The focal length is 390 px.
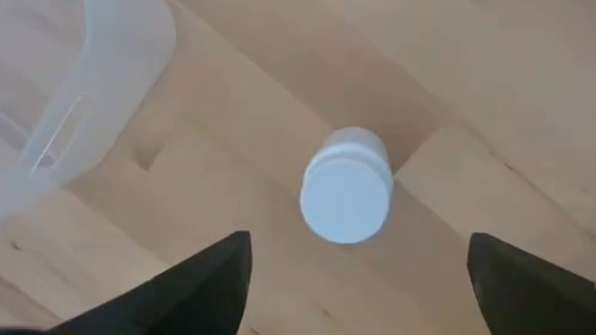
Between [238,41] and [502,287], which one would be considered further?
[238,41]

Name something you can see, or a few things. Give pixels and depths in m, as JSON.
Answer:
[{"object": "white cap", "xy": [347, 190], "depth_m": 0.153}]

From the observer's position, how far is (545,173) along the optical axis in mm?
205

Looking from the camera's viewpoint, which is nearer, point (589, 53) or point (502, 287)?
point (502, 287)

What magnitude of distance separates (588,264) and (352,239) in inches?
6.35

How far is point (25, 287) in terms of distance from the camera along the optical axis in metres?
0.306

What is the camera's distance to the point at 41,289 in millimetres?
303

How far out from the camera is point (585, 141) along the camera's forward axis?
0.196 m

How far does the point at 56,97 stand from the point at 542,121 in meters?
0.291

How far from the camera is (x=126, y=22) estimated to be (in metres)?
0.233

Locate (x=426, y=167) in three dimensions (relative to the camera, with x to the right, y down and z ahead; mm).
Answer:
(74, 0, 218)

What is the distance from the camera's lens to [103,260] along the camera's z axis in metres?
0.284

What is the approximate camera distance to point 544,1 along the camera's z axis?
7.26 inches

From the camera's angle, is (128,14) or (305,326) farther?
(305,326)

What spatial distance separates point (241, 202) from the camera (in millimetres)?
249

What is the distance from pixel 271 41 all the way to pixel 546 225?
0.190 meters

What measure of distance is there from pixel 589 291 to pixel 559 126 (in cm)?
16.6

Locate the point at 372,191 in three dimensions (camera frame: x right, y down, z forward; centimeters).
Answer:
(3.0, 0.9, 15.2)
